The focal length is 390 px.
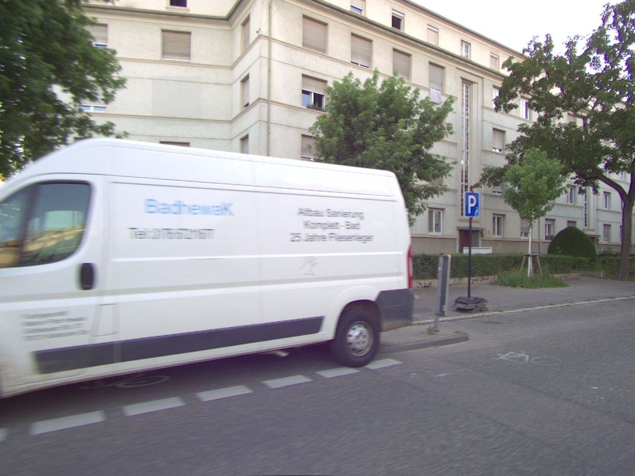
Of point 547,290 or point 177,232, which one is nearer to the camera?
point 177,232

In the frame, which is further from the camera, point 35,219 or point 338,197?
point 338,197

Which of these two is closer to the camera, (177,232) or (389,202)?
(177,232)

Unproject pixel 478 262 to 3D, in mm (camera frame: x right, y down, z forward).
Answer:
(6670, 979, 16668)

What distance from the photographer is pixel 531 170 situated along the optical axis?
54.2 ft

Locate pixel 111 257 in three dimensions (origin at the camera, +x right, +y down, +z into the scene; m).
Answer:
(-1.81, 0.17, 3.33)

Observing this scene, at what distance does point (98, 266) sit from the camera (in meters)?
3.25

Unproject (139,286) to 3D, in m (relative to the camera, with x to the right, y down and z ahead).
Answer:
(-1.61, 0.42, 3.44)

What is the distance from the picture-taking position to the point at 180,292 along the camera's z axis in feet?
12.1

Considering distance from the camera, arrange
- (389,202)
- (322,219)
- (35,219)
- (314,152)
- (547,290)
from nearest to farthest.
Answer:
1. (35,219)
2. (322,219)
3. (389,202)
4. (314,152)
5. (547,290)

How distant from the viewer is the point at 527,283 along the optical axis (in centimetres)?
1565

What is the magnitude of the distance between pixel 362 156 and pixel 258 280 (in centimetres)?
741

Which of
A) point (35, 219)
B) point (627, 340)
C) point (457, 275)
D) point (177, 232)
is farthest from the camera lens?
point (457, 275)

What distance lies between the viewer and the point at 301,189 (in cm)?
457

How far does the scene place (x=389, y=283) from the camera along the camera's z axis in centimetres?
517

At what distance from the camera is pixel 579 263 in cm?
2342

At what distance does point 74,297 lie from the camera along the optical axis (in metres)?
3.15

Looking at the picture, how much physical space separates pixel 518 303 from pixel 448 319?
3.78 metres

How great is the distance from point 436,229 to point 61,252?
25055 millimetres

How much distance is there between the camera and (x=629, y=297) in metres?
13.1

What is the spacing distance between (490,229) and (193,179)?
29.2 metres

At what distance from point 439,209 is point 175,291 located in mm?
24651

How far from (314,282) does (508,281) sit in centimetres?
1382
